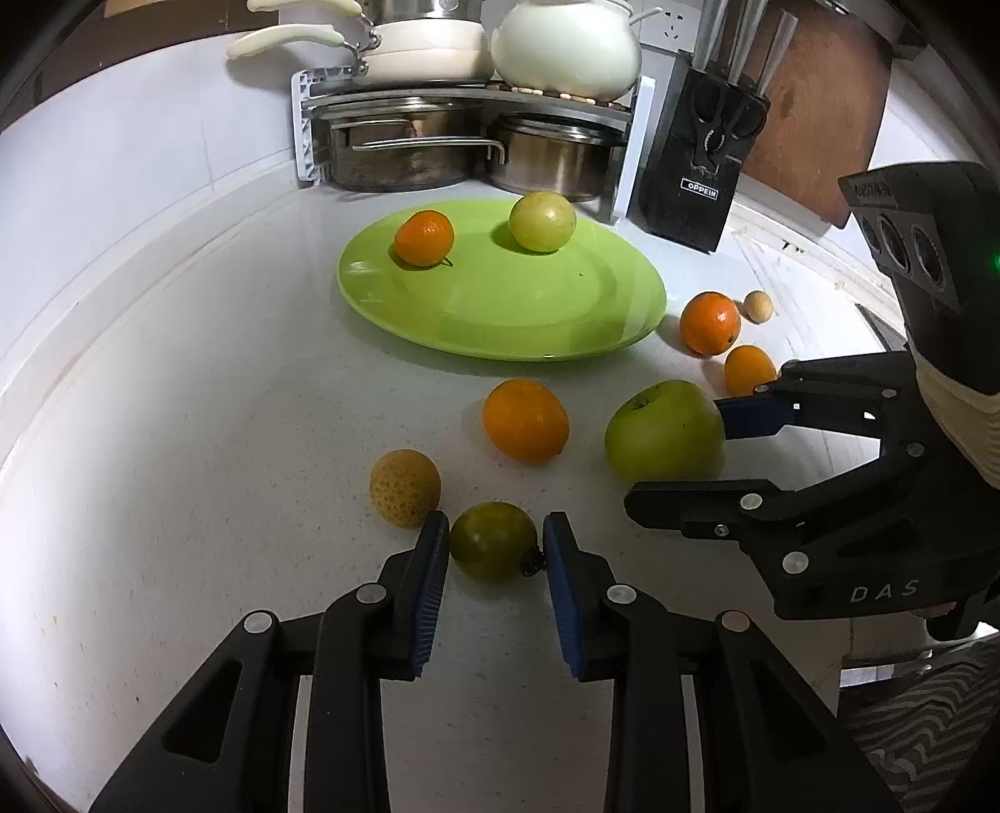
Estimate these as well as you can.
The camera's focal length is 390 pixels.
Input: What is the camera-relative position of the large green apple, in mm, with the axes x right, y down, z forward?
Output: (58, 2, 124)
